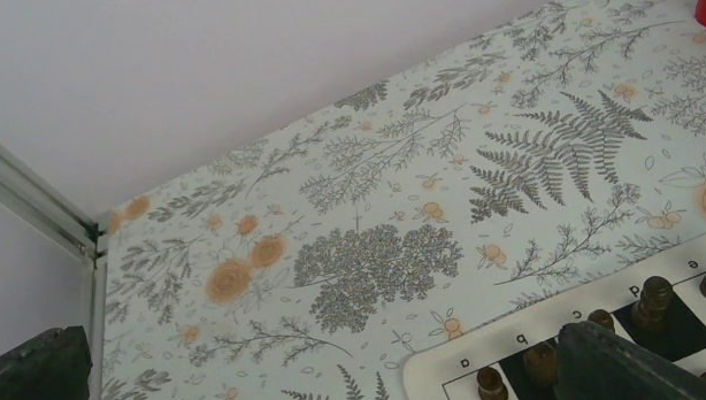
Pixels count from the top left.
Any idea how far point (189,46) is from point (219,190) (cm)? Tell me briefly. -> As the crow flies, point (189,46) to point (219,190) is 13.9 cm.
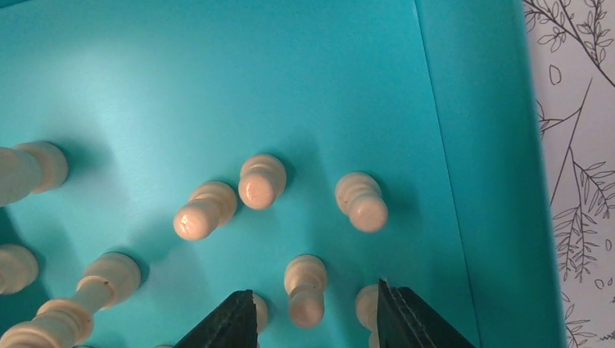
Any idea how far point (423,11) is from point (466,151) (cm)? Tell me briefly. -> As the crow flies, point (423,11) to point (466,151) is 4.9 cm.
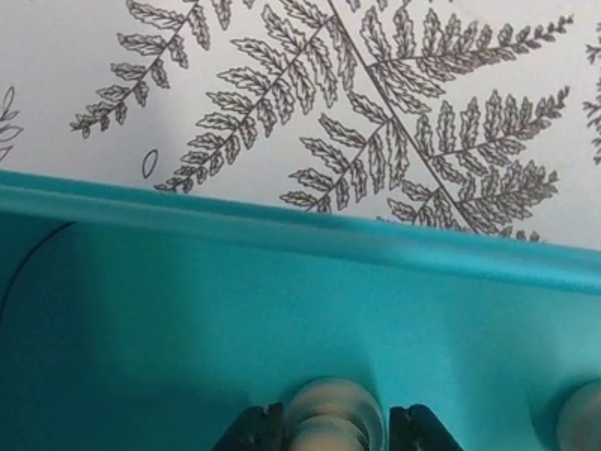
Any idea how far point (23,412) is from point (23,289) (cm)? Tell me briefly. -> As the crow flies, point (23,412) to point (23,289) is 2.1 cm.
